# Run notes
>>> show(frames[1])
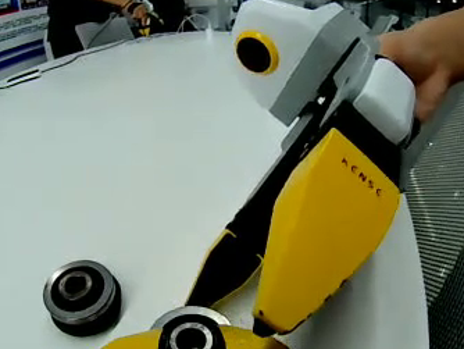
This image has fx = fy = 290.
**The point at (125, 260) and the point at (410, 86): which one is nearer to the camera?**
the point at (410, 86)

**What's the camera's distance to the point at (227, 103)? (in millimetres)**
approximately 425 millimetres

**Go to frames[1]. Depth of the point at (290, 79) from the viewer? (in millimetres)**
approximately 155 millimetres

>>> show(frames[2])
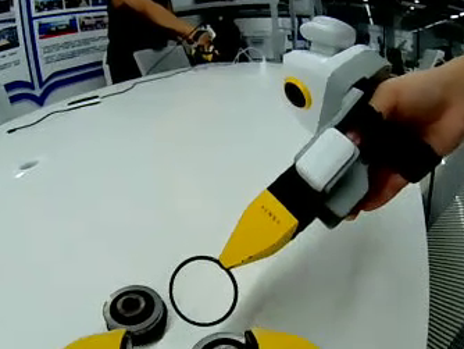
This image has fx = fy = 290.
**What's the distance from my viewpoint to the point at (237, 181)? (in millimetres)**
approximately 361 millimetres

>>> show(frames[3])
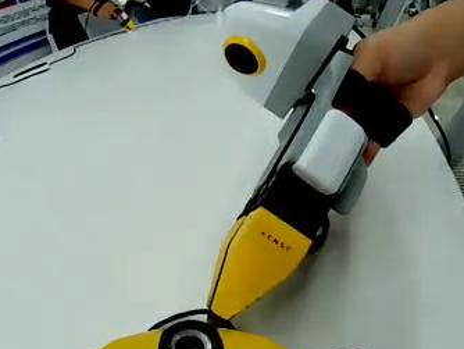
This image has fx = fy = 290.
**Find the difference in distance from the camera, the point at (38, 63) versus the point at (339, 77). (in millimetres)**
approximately 744 millimetres

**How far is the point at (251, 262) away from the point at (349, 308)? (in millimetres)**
approximately 77 millimetres

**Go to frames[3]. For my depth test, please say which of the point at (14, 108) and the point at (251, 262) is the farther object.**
the point at (14, 108)

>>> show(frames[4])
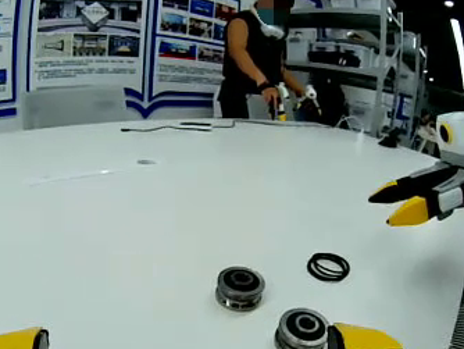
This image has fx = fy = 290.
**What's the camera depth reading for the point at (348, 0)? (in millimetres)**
approximately 2260 millimetres

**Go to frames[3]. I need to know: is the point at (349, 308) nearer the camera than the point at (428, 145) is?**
yes

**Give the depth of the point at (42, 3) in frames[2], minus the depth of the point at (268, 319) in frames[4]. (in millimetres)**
1430 millimetres

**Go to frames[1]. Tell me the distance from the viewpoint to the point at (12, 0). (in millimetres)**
approximately 1527 millimetres

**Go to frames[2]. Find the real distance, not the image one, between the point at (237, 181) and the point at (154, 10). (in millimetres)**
approximately 1262 millimetres

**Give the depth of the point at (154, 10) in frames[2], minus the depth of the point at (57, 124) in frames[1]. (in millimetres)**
879 millimetres

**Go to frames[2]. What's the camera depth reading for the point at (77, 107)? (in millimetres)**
approximately 850 millimetres

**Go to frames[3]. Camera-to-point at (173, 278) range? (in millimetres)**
approximately 163 millimetres

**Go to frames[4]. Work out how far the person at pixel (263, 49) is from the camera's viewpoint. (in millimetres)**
approximately 1585 millimetres

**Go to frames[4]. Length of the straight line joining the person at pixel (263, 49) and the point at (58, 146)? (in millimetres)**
approximately 1290 millimetres

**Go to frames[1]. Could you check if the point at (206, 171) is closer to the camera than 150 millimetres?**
no

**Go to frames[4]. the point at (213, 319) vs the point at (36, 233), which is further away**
the point at (36, 233)

